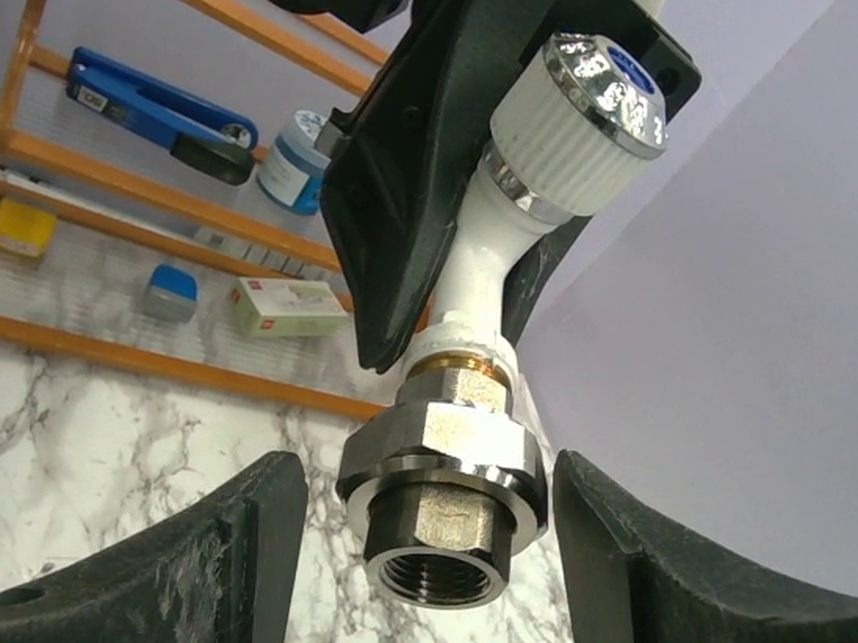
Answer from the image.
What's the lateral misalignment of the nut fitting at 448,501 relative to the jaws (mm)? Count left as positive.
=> -5
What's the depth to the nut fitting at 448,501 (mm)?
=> 121
